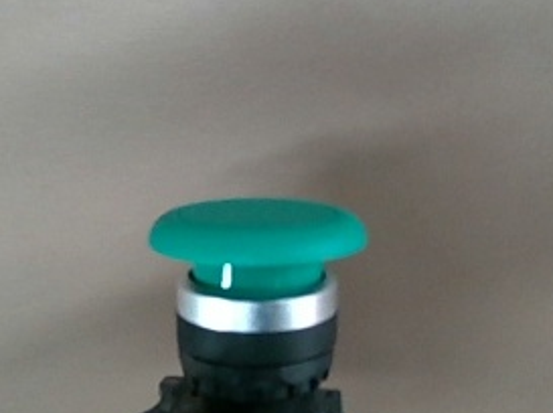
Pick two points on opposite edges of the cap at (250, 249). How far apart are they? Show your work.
True size ≈ 3.7 cm
Opposite edges: (152, 249), (363, 249)
Apparent size = 363 - 152 = 211 px
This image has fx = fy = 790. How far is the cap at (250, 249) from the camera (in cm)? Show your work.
Depth = focal length × true size / apparent size = 790 × 3.7 / 211 = 13.9 cm
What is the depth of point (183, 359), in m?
0.140
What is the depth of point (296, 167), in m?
0.238
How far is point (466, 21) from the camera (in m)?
0.225
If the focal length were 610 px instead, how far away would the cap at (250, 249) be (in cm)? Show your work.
Depth = focal length × true size / apparent size = 610 × 3.7 / 211 = 10.7 cm
